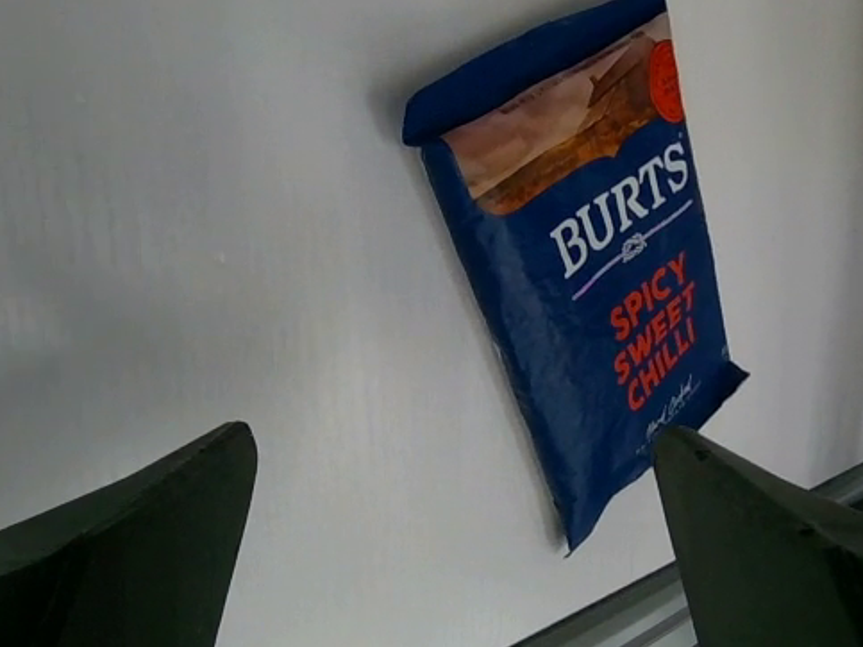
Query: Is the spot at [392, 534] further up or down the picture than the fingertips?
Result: down
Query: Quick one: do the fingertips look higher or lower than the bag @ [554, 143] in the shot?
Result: lower
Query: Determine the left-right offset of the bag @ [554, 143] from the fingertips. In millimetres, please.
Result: 30 millimetres right
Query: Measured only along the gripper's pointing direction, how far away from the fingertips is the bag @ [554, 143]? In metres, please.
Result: around 0.120 metres
